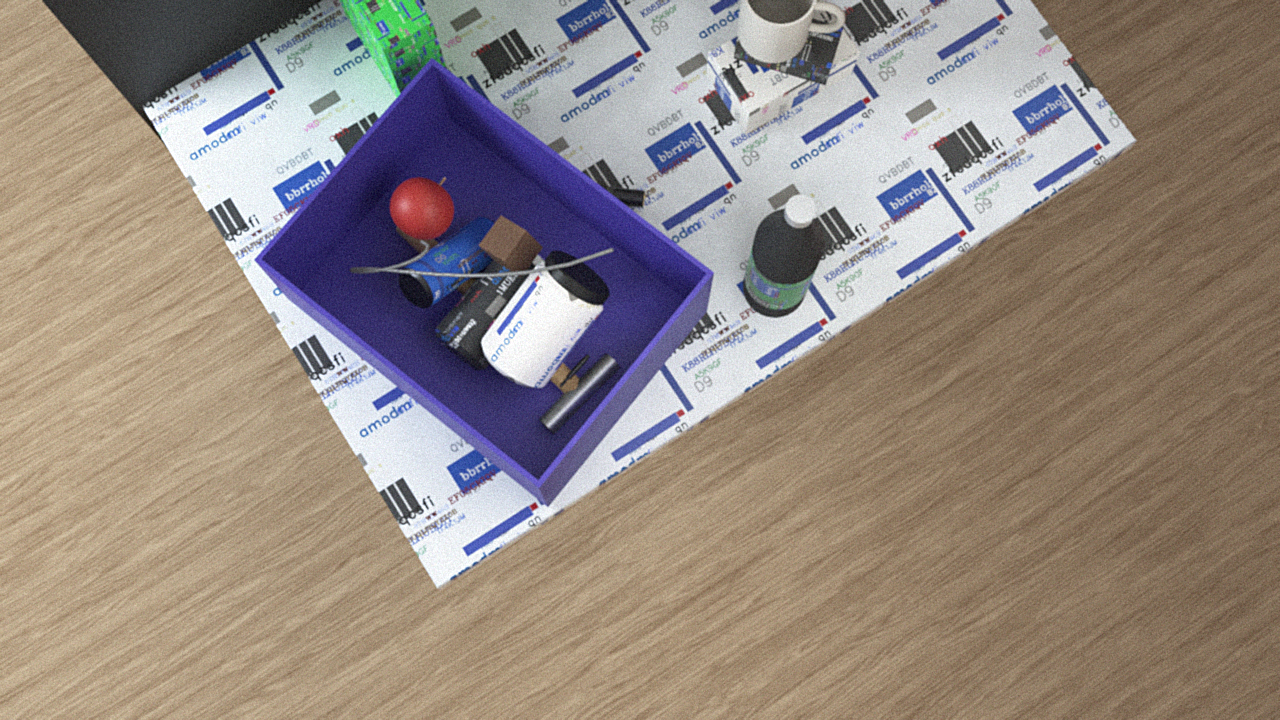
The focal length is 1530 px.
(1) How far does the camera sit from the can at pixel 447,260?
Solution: about 1.75 meters
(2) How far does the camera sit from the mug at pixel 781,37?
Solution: about 1.70 meters
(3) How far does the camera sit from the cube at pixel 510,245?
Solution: about 1.72 meters
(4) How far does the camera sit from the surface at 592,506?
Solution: about 2.60 meters
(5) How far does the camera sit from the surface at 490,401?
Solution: about 1.80 meters
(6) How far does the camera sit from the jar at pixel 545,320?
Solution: about 1.66 meters
